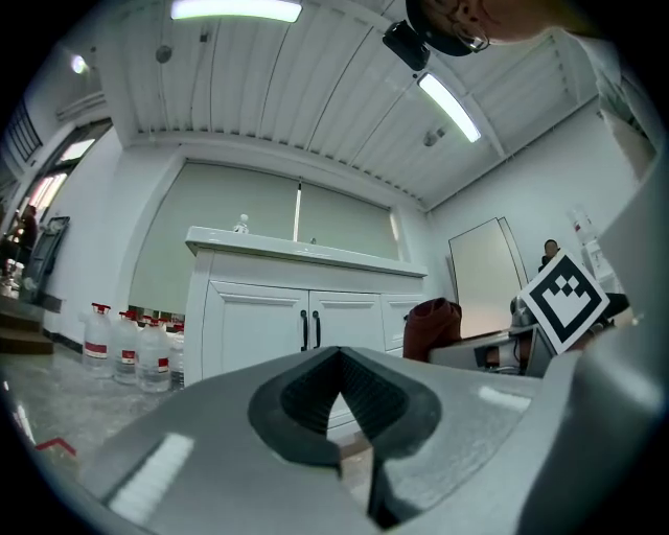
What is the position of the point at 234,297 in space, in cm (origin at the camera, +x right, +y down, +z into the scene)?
(-27.8, 8.0, 38.6)

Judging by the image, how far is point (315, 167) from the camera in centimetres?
211.8

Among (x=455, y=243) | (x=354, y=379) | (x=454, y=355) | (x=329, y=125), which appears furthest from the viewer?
(x=455, y=243)

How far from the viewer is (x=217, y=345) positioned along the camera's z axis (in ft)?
1.07

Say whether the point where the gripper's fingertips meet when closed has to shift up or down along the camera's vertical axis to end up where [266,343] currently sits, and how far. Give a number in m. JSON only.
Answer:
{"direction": "down", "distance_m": 0.154}

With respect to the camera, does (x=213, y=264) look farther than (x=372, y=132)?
No

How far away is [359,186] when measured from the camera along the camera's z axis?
8.130 ft

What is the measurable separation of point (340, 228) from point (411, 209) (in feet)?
5.88

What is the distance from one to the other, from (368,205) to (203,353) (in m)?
2.92

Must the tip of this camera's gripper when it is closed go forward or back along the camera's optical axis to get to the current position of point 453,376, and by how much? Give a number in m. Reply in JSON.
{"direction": "back", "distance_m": 0.053}

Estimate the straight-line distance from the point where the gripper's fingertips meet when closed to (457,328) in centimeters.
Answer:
14.3

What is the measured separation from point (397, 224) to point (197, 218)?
3045 mm

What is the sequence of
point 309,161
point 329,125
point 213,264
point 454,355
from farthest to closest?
point 309,161, point 329,125, point 213,264, point 454,355

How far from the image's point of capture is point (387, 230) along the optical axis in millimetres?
2707

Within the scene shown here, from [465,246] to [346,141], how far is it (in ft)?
8.19

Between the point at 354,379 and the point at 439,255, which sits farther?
the point at 439,255

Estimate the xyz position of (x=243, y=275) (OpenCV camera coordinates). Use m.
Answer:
(-0.267, 0.020, 0.416)

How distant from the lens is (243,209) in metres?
1.72

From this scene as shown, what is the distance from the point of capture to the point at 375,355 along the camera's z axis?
93mm

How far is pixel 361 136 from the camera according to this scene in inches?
72.19

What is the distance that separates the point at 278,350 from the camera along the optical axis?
39.9 centimetres

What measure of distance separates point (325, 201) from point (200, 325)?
230.1cm

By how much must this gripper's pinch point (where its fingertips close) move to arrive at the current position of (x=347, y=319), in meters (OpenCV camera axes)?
(0.033, 0.123, 0.418)

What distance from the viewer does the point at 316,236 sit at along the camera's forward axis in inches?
78.87

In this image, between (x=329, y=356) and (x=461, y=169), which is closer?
(x=329, y=356)

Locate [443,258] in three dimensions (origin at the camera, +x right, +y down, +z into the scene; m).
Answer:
(2.087, -0.188, 2.704)

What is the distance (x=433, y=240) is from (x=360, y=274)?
3073mm
